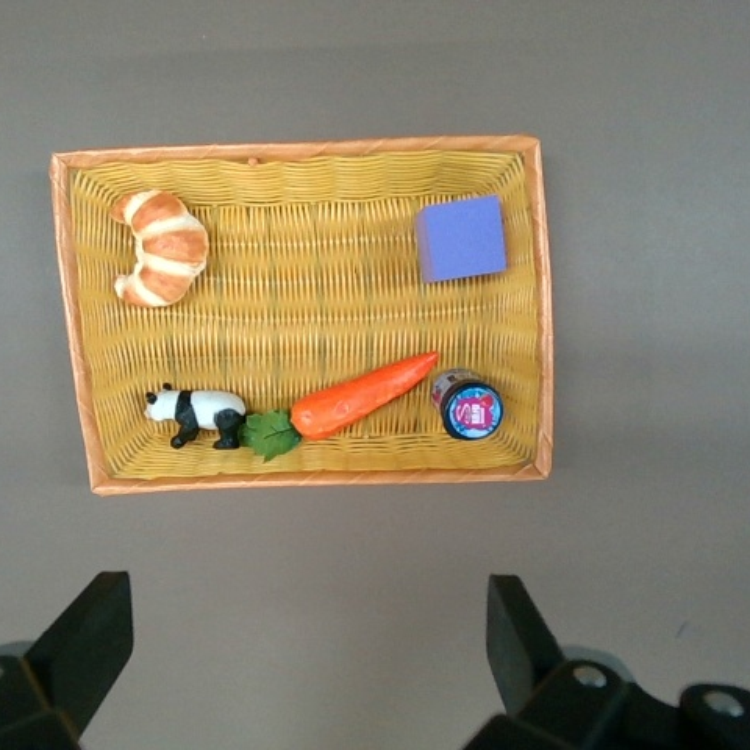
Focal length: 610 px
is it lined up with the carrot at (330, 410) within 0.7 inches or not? yes
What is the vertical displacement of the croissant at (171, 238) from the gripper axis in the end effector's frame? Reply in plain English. According to the wrist camera, the croissant at (171, 238) sits relative to the claw's center line at 5.9 inches up.
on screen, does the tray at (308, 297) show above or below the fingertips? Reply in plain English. The tray at (308, 297) appears above the fingertips in the picture.
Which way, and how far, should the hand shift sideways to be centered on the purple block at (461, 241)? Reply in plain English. The left/right gap between the gripper fingers and the purple block at (461, 241) measures 4.0 inches right.
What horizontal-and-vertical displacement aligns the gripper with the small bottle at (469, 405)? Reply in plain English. Aligning the claw with the small bottle at (469, 405) in the end effector's frame takes 4.2 inches right and 0.6 inches up.
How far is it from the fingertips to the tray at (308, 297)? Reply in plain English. Straight-line range from the fingertips to the tray at (308, 297): 16.3 inches.
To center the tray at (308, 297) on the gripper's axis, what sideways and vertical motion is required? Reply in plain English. To center the tray at (308, 297) on the tool axis, the gripper moves 1.0 inches left and 4.1 inches up.
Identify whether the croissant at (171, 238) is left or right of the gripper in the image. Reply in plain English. With respect to the fingers, the croissant at (171, 238) is located on the left.
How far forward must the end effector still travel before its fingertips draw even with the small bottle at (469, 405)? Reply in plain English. Only counting the approach direction, the small bottle at (469, 405) is forward of the fingertip plane by 12.5 inches.
